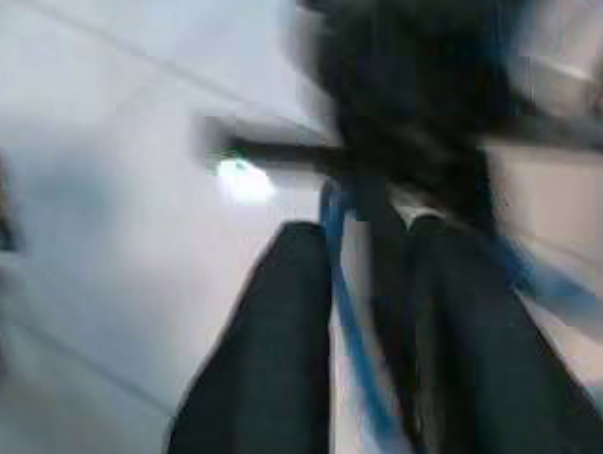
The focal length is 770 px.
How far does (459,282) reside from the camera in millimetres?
83

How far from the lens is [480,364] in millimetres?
73

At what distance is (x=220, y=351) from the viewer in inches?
3.04

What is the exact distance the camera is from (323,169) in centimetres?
24.2

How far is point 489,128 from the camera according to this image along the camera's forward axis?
0.748 feet

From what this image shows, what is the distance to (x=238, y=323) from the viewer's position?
0.259ft

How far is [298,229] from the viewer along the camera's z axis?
0.308 ft

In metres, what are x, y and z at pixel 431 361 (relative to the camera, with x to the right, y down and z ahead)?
(0.014, 0.014, 0.083)

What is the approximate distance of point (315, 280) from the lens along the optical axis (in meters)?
0.09

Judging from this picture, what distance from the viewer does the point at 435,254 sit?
0.292ft
